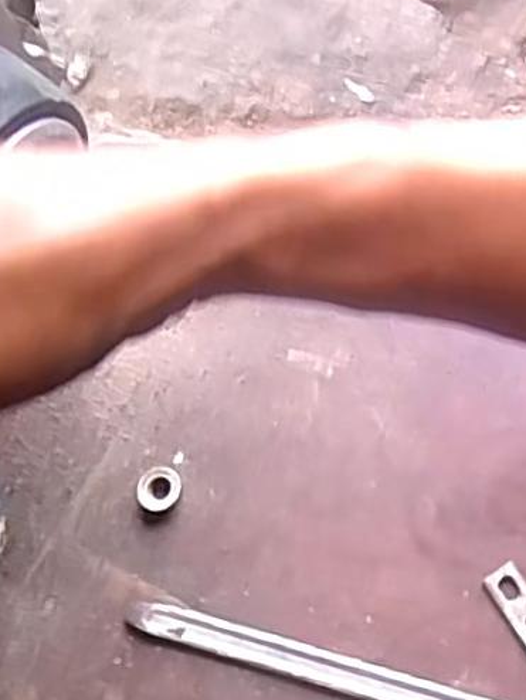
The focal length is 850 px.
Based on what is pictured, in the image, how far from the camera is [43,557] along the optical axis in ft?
1.82

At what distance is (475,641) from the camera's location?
0.49m

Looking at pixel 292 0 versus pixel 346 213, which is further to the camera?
pixel 292 0

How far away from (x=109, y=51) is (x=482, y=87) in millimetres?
298

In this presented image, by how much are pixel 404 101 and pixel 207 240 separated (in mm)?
489

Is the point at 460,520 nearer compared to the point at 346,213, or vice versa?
the point at 346,213

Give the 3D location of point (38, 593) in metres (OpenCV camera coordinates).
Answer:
(-0.129, 0.145, 0.549)

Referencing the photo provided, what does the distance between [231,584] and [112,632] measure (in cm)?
7.2

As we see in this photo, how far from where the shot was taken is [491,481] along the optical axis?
1.755 ft

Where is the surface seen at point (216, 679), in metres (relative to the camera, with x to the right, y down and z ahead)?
(-0.023, 0.189, 0.512)

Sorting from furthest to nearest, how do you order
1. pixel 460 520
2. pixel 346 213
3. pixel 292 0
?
pixel 292 0 > pixel 460 520 > pixel 346 213

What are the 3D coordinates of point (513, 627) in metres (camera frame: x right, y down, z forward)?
(0.147, 0.162, 0.485)

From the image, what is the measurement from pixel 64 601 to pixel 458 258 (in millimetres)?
412

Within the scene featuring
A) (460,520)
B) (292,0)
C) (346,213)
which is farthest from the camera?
(292,0)

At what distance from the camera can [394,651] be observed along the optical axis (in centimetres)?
49.3

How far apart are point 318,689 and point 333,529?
9.1cm

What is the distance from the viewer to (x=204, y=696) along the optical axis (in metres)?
0.51

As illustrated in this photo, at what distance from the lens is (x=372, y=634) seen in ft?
1.64

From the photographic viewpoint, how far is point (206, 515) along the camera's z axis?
54.4 cm

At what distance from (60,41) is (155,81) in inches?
3.69

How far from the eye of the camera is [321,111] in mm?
646

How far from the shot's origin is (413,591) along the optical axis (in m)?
0.51
